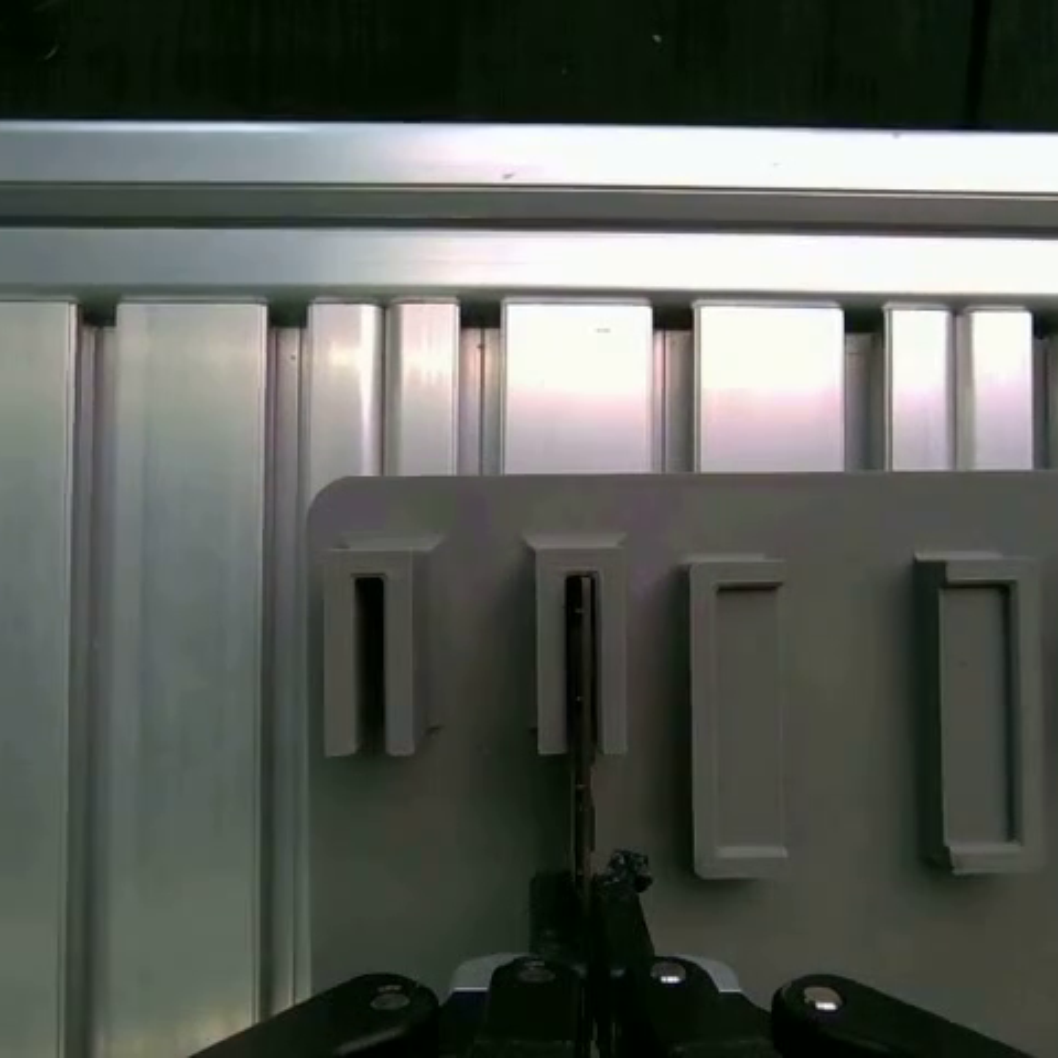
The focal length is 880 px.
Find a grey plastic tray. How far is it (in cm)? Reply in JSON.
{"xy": [887, 770], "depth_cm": 17.1}
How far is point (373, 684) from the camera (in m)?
0.15
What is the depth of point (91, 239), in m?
0.18
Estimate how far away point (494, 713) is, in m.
0.17
